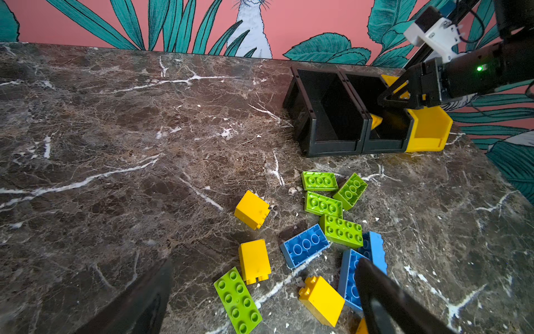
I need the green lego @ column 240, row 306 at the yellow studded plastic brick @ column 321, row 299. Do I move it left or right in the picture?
Right
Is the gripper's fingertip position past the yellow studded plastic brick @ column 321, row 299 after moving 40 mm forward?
No
